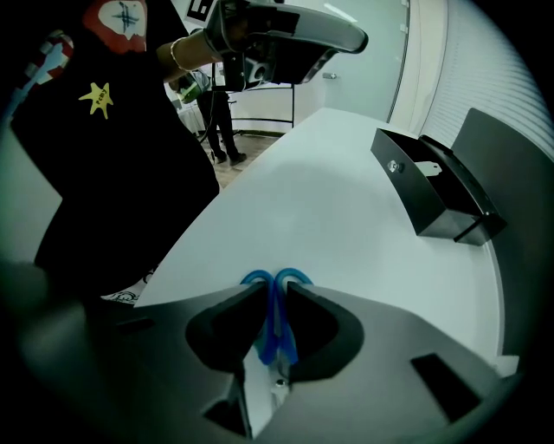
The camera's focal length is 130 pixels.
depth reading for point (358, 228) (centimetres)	14.0
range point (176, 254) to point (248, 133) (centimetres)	257.5
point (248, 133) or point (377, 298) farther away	point (248, 133)
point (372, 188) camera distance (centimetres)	17.8
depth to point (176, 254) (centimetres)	12.6
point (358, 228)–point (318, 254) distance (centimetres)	6.3
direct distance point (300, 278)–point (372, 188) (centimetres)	17.9
